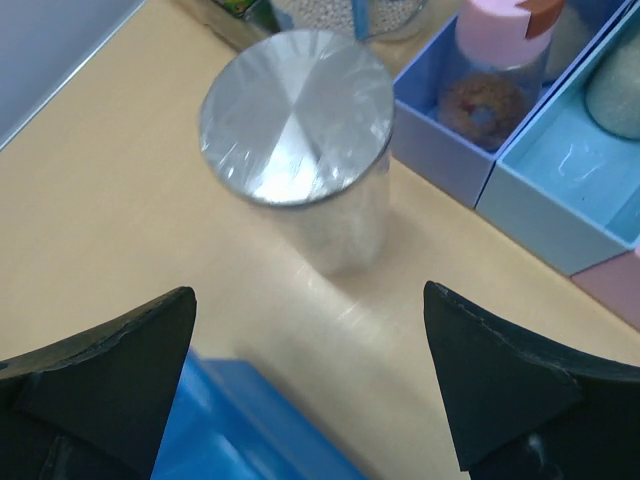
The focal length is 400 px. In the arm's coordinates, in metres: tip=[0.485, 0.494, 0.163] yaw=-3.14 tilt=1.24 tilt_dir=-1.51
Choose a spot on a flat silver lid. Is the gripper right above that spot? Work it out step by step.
Flat silver lid: at (297, 114)
Going straight down, the gripper lands at: (342, 336)
Error right in the image: about 0.003 m
Error up in the image: about 0.051 m
Image right, in the arm's axes = (cos(yaw), sin(yaw)) = (cos(-3.14), sin(-3.14)) = (-1.000, -0.002)
Image up, in the arm's axes = (-sin(yaw), cos(yaw)) = (0.002, -1.000)
Move = error right * image right + error up * image up = 0.003 * (-1.000, -0.002) + 0.051 * (0.002, -1.000) = (-0.003, -0.051) m
New position = tip + move = (0.485, 0.494) + (-0.003, -0.051) = (0.482, 0.443) m
Length of the move = sqrt((-0.003)^2 + (-0.051)^2) = 0.051 m
Lined up (within 0.02 m)? 0.051 >= 0.02, so no
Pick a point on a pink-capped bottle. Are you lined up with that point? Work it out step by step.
Pink-capped bottle: at (500, 24)
Going straight down, the gripper lands at: (342, 336)
Error right in the image: about 0.088 m
Error up in the image: about 0.121 m
Image right, in the arm's axes = (cos(yaw), sin(yaw)) = (cos(-3.14), sin(-3.14)) = (-1.000, -0.002)
Image up, in the arm's axes = (-sin(yaw), cos(yaw)) = (0.002, -1.000)
Move = error right * image right + error up * image up = 0.088 * (-1.000, -0.002) + 0.121 * (0.002, -1.000) = (-0.088, -0.121) m
New position = tip + move = (0.485, 0.494) + (-0.088, -0.121) = (0.397, 0.373) m
Length of the move = sqrt((-0.088)^2 + (-0.121)^2) = 0.150 m
Lined up (within 0.02 m)? 0.150 >= 0.02, so no
